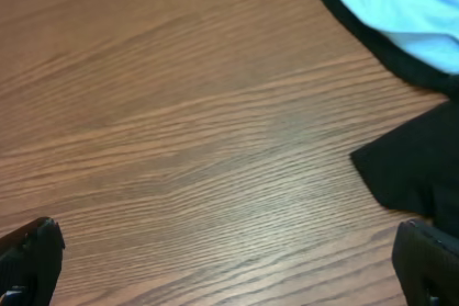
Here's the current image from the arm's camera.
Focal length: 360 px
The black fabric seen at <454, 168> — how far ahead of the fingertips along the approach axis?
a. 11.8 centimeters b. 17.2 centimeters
b.
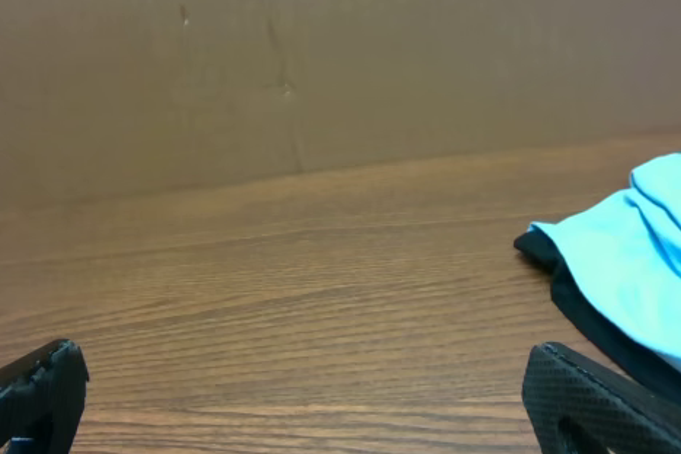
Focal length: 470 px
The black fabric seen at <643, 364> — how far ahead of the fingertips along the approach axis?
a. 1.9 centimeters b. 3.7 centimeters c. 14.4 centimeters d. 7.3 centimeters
c.
